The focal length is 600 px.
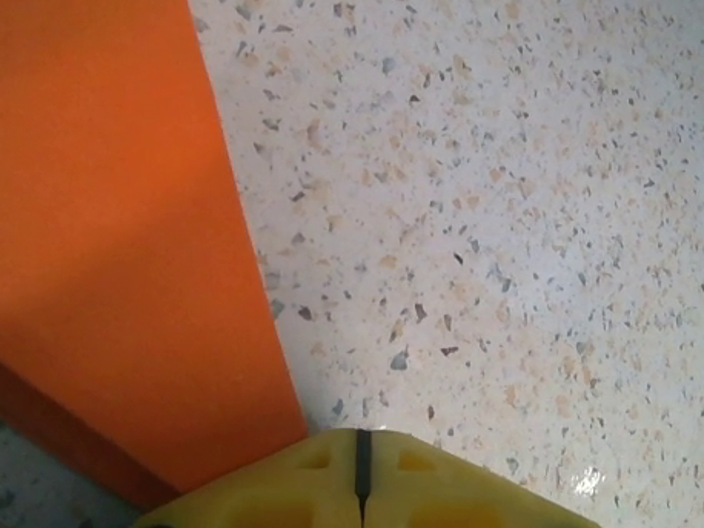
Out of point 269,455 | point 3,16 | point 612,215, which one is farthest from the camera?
point 612,215

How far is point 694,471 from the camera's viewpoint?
16.1 centimetres

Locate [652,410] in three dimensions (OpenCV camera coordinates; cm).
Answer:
(7.7, 3.7, 15.2)

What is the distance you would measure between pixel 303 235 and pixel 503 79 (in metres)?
0.063

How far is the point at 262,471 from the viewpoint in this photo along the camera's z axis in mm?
76

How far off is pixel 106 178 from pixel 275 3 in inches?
1.81

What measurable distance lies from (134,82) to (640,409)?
13.7 cm

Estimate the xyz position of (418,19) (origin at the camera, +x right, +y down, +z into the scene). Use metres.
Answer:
(0.013, -0.048, 0.116)

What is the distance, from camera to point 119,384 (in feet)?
0.238

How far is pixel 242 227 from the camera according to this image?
0.276 ft

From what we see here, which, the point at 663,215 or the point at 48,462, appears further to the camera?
the point at 663,215

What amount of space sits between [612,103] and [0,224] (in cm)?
14.3

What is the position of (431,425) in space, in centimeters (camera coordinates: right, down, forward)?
(1.4, 3.0, 11.0)

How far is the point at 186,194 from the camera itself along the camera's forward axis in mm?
78

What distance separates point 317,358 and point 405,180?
0.037m

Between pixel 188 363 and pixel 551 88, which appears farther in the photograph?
pixel 551 88

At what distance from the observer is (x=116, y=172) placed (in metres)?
0.072

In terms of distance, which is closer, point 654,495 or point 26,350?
point 26,350

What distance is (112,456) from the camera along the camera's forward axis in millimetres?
75

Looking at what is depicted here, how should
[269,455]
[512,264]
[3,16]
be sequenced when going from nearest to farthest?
[3,16] < [269,455] < [512,264]

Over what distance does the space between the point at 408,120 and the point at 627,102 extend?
3.11 inches

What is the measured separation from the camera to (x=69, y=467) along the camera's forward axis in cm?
7.6

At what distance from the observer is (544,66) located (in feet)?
0.453
